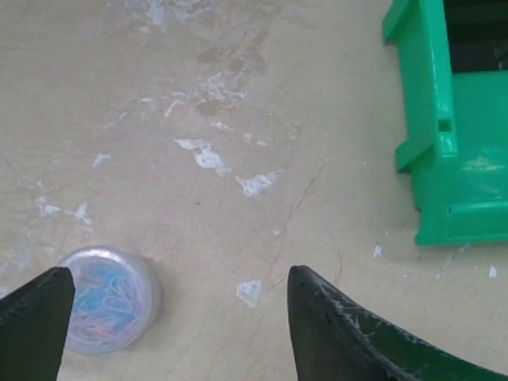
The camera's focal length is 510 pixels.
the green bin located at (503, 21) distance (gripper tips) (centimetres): 31
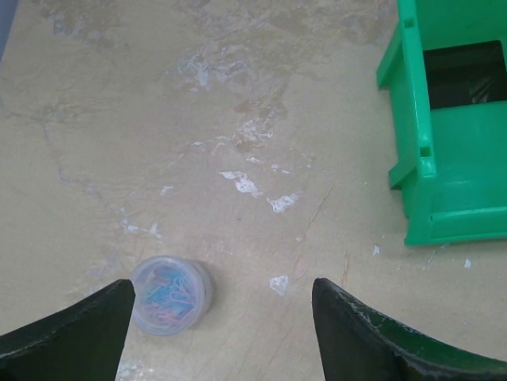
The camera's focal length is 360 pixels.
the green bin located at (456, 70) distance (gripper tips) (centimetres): 29
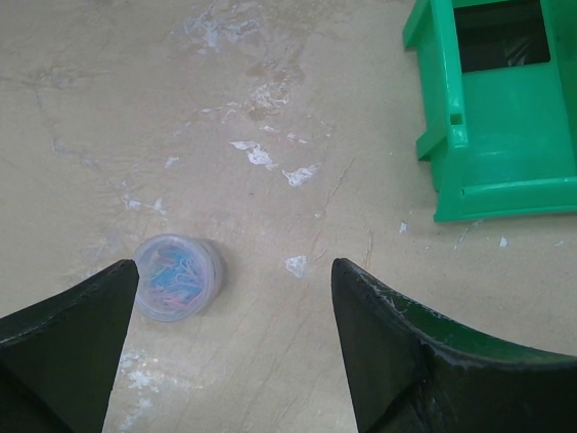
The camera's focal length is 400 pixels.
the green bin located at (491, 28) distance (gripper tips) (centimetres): 29
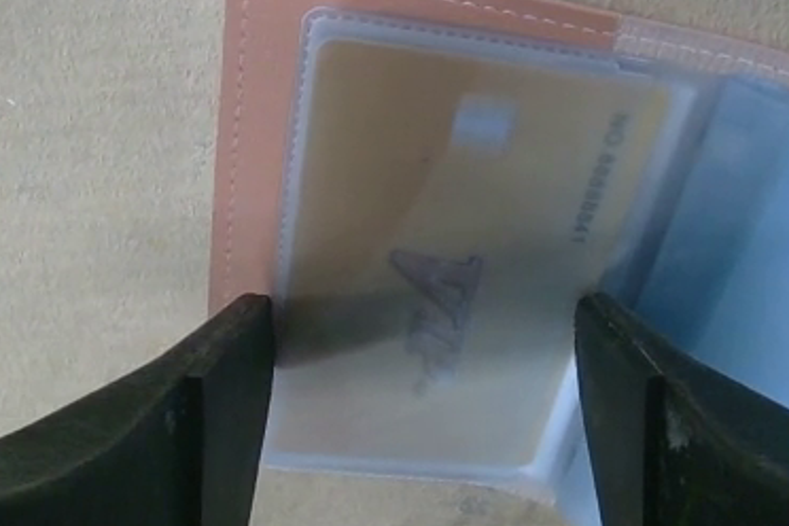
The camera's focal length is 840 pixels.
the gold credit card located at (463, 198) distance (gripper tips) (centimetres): 2
